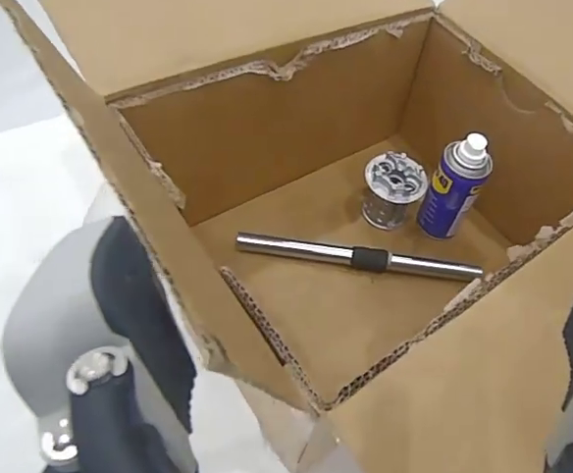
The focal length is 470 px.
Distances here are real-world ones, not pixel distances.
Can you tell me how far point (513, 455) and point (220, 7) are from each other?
13.78 inches

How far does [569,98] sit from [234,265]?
311 mm

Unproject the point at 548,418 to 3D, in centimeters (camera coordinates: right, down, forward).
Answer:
(12.0, 8.5, 20.0)

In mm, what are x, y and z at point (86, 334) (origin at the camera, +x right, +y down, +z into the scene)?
(-37, 18, 92)

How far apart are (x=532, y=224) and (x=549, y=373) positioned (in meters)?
0.249

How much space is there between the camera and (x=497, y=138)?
0.411m

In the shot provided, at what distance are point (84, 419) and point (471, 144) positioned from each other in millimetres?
361

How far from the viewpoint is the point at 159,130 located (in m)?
0.353

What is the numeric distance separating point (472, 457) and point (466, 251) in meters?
0.285

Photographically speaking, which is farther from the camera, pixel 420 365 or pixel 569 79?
pixel 569 79

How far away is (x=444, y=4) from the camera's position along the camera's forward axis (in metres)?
0.411

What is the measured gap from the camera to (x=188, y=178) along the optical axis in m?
0.404

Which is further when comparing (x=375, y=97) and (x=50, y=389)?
(x=375, y=97)

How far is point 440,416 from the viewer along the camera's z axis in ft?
0.656

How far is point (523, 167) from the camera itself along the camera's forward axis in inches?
15.81

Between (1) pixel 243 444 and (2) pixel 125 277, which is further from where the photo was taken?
(1) pixel 243 444

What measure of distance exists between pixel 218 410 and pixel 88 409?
293 millimetres

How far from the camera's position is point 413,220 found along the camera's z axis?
1.504 feet

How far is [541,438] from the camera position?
19.5 cm

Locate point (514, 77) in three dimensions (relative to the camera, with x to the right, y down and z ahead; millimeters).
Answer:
(192, -136, 371)

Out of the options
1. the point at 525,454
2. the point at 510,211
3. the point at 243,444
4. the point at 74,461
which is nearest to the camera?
the point at 74,461

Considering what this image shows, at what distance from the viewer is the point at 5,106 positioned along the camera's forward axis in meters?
1.415

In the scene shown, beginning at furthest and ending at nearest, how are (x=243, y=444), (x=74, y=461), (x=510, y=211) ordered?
(x=510, y=211) → (x=243, y=444) → (x=74, y=461)
